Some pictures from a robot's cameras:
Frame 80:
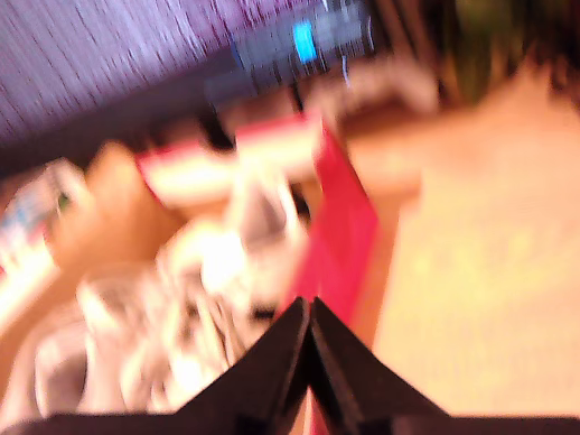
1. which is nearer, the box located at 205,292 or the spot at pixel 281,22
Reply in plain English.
That's the box located at 205,292.
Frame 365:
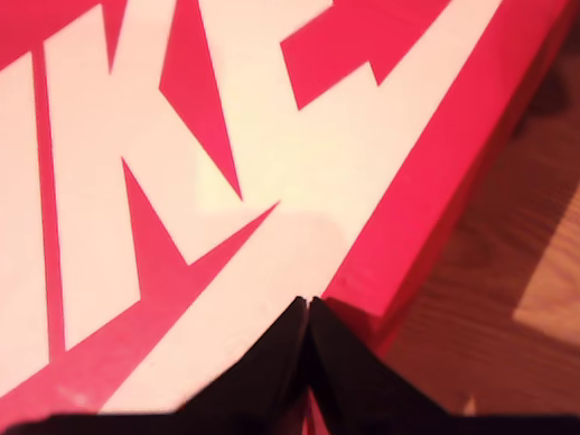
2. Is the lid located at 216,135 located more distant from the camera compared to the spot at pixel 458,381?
No
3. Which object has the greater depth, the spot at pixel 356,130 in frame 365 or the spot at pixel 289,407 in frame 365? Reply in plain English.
Farther: the spot at pixel 356,130 in frame 365
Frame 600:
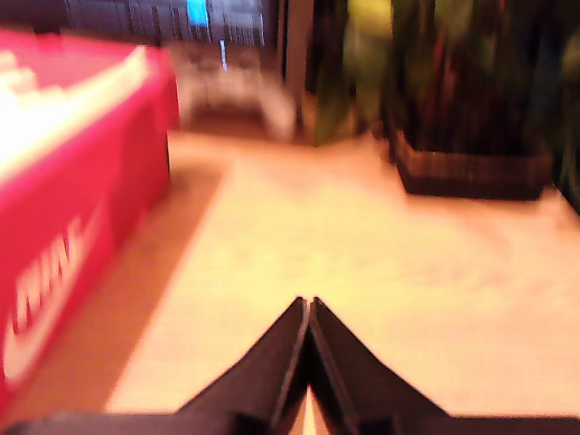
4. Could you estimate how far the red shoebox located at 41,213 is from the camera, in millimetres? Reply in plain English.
Roughly 259 millimetres from the viewpoint.
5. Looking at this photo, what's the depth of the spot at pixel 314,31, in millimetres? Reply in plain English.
510 millimetres from the camera.
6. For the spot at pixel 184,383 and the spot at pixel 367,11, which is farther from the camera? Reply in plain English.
That's the spot at pixel 367,11.
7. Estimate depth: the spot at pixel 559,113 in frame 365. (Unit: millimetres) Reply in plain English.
Approximately 247 millimetres.
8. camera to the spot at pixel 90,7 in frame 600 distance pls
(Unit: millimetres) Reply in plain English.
Maybe 432 millimetres.
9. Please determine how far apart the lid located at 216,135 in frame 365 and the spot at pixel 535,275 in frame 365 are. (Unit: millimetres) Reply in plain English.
They're about 158 millimetres apart.
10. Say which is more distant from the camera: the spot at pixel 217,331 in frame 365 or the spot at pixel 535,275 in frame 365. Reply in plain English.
The spot at pixel 535,275 in frame 365 sits farther back.
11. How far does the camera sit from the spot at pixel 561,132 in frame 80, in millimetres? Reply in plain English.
Estimated at 416 millimetres.
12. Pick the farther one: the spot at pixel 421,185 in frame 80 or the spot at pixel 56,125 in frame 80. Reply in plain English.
That's the spot at pixel 56,125 in frame 80.
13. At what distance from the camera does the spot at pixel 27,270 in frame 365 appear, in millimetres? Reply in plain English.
It's about 165 millimetres away.
